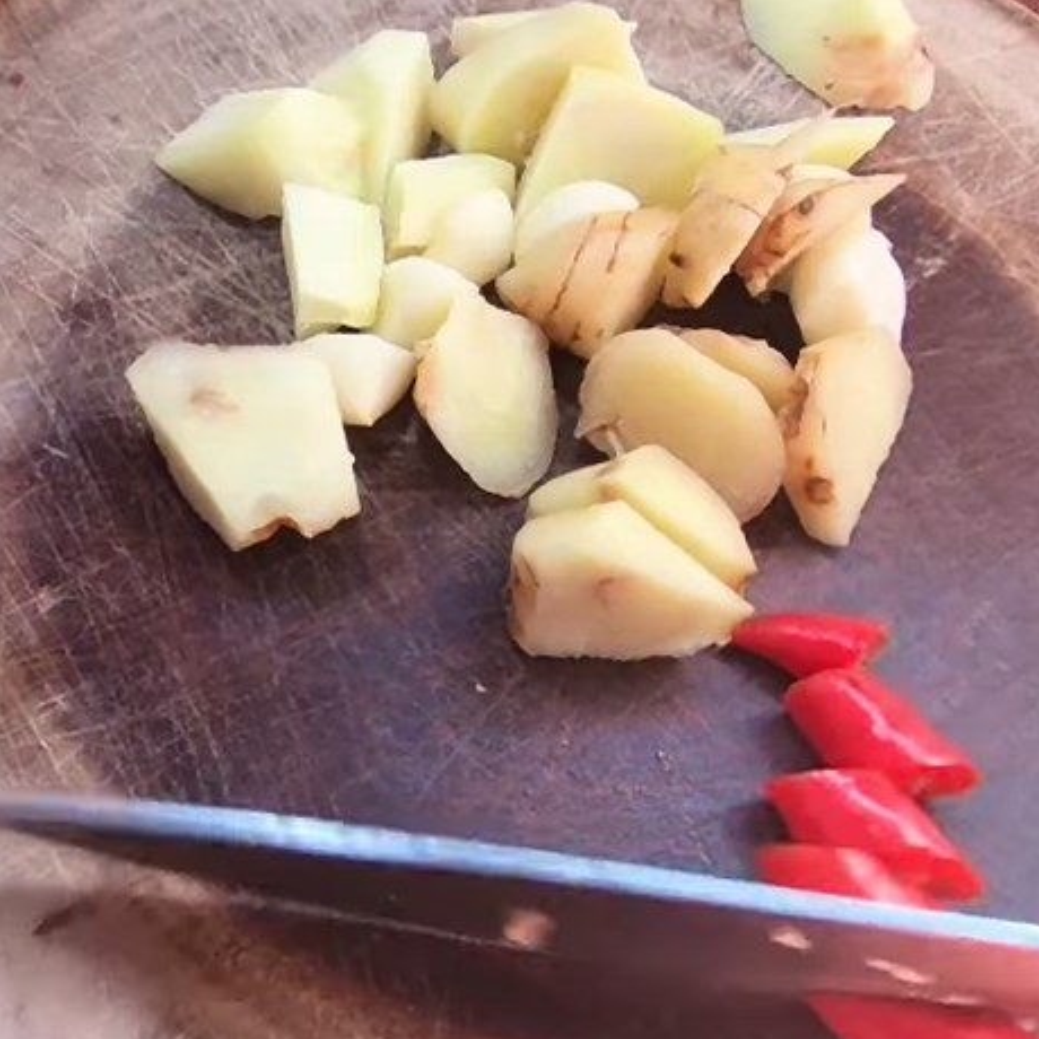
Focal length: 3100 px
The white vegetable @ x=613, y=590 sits 38.4 centimeters from the camera.
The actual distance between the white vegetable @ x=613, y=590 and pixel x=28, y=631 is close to 7.3 centimeters.
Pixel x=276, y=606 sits 39.3 centimeters from the camera.
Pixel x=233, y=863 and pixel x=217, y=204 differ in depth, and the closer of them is pixel x=233, y=863.
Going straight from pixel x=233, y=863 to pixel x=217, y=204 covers 10.6 centimeters.
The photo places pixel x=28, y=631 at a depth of 38.4 centimeters.
